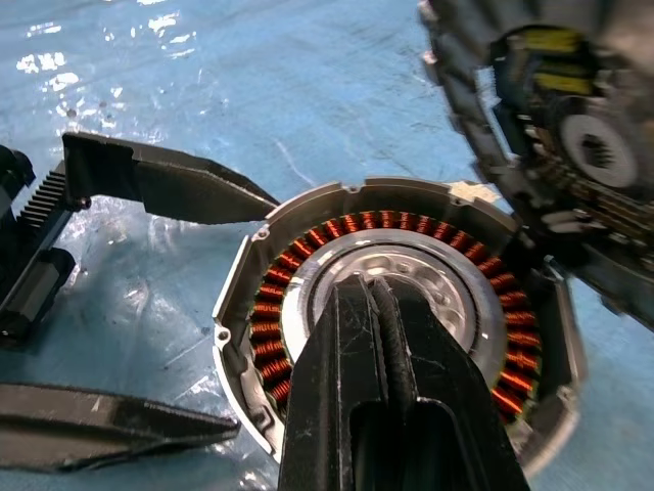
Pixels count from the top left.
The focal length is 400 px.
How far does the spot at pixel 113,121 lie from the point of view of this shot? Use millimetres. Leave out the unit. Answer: 232
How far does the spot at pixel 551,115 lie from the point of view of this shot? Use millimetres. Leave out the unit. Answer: 77
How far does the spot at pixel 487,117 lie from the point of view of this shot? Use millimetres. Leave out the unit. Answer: 97
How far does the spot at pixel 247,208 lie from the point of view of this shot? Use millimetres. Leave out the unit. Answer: 144
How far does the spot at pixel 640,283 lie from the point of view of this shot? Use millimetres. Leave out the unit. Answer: 81
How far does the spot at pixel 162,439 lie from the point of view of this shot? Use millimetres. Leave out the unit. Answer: 91
